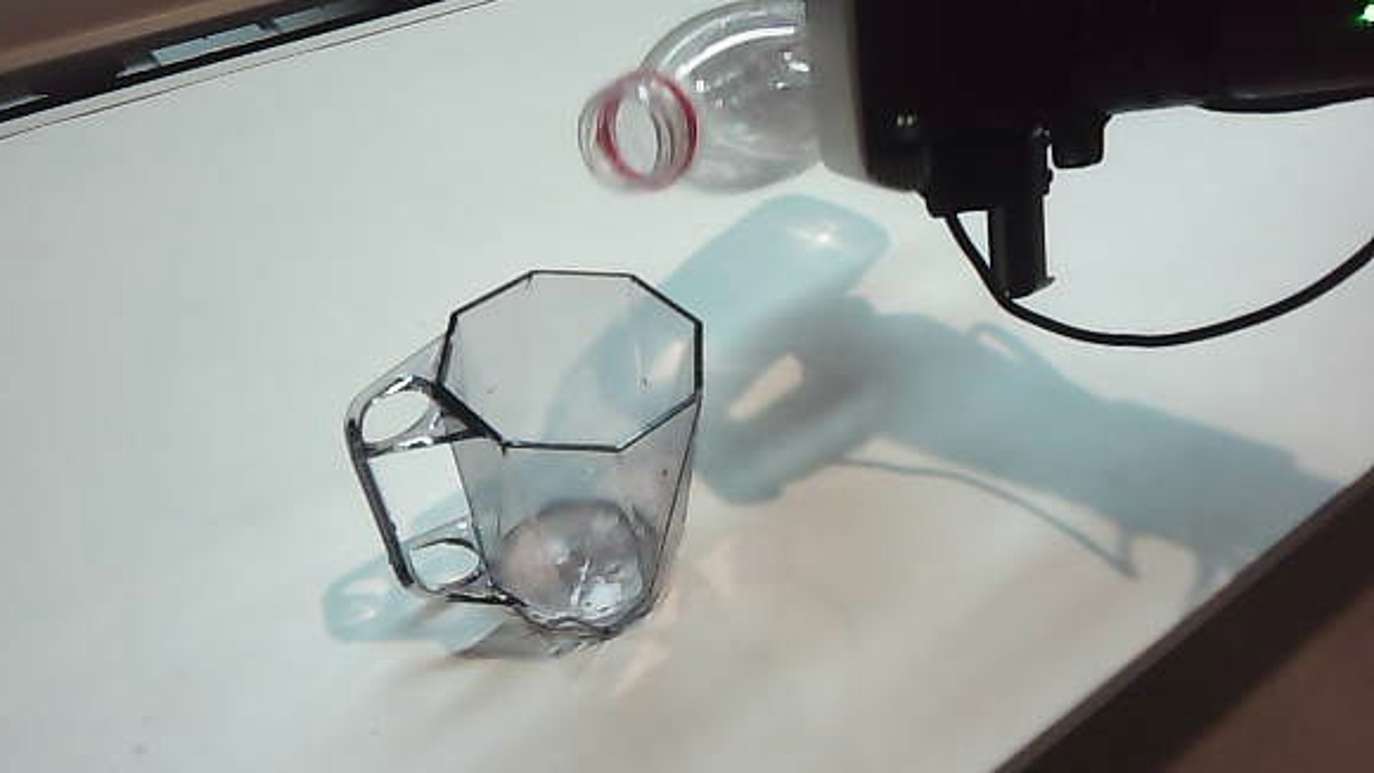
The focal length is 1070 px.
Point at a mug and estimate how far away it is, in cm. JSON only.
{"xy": [560, 382], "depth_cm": 35.5}
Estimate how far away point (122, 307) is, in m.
0.48
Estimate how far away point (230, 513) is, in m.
0.40
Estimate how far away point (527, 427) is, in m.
0.36
